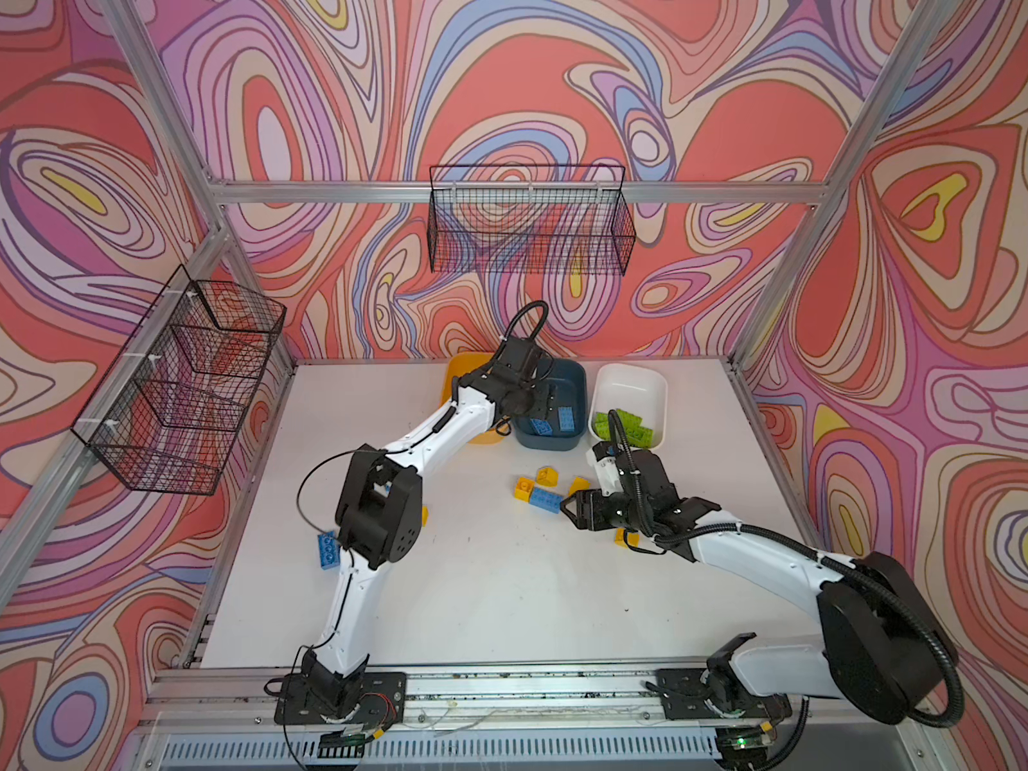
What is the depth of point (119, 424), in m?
0.67
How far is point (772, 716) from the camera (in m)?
0.72
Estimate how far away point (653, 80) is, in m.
0.82
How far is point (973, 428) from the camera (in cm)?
65.3
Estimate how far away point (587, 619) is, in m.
0.83
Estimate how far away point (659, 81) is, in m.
0.82
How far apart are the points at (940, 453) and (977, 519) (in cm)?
10.1
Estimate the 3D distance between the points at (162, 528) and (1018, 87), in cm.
139.7
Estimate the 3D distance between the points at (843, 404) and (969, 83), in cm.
51.3
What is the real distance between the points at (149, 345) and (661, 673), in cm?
96.6
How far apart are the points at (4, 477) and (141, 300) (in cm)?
33.1
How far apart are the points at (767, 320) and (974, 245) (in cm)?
51.4
